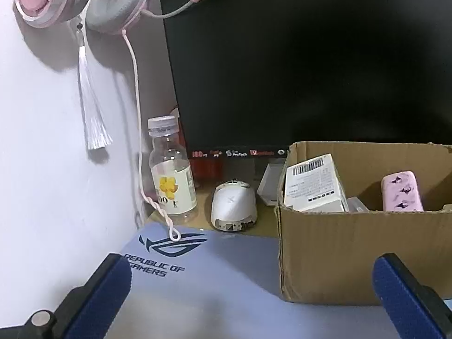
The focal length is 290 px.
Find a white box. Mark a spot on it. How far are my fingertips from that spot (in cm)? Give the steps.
Where the fingertips would meet: pixel (251, 248), depth ~ 13.1 cm
White box: pixel (314, 189), depth ~ 22.2 cm
Forward = object depth - fingertip depth = 22.2 - 13.1 = 9.1 cm
Right of the fingertips ~ 5.0 cm
Down from the fingertips ~ -2.2 cm
Straight-line distance = sqrt(forward**2 + right**2 + down**2) = sqrt(9.1**2 + 5.0**2 + (-2.2)**2) = 10.6 cm
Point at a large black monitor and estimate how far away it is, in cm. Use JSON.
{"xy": [376, 6], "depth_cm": 24.4}
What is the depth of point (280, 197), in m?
0.223
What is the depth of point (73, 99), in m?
0.307
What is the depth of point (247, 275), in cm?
28.7
